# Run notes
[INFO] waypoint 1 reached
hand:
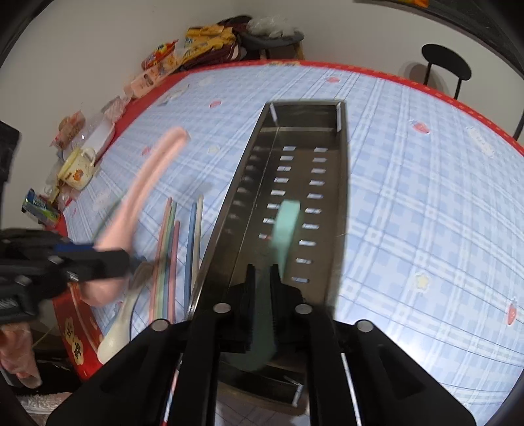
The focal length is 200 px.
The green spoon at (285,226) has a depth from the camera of 18.1 cm.
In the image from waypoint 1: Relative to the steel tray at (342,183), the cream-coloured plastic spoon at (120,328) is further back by 3.1 cm.
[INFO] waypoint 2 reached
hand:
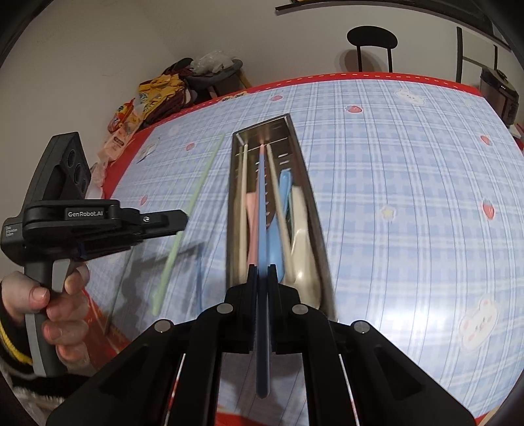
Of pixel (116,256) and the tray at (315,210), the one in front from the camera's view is the tray at (315,210).
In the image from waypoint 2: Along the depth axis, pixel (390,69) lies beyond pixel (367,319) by 44.4 cm.
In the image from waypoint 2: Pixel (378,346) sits 5.2 cm from the camera.
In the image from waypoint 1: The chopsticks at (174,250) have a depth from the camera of 20.0 cm.
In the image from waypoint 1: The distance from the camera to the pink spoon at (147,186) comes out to 12.6 cm.
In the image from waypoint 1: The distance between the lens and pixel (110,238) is 10.5 cm.
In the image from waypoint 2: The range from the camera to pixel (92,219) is 9.8 cm.
